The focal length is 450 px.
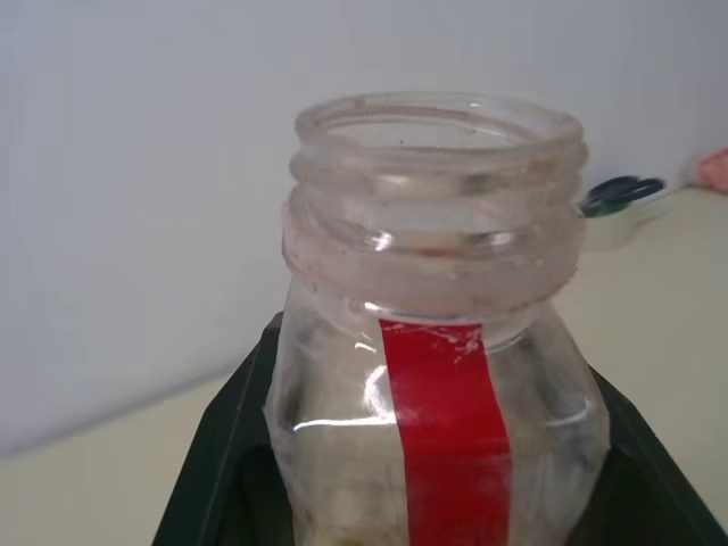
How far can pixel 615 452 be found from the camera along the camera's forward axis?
6.6 cm

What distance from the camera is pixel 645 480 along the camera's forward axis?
6.2 centimetres

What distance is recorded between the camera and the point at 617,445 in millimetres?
66

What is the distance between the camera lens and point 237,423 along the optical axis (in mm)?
65

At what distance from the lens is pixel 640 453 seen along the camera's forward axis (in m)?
0.065

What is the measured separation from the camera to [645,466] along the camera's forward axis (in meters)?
0.063

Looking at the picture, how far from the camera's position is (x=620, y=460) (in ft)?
0.214
